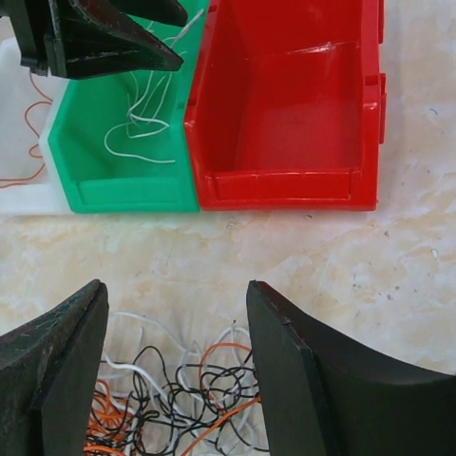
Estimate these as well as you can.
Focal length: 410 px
Within 2 inches, is the end effector aimed at the red bin located at (285, 118)? Reply YES or NO. NO
Within 2 inches, is the end effector aimed at the green bin located at (112, 184)? Reply YES or NO. NO
Give the along-axis distance from the fingertip plane to the red bin located at (285, 118). Round it. Reply in plain English. Depth-wise, along the approach, the red bin located at (285, 118) lies in front of the fingers by 8 inches.
Tell me the along-axis distance from the gripper's tips to the green bin located at (112, 184). Round it. Reply in plain English. Only counting the approach direction, the green bin located at (112, 184) is forward of the fingertip plane by 6 inches.
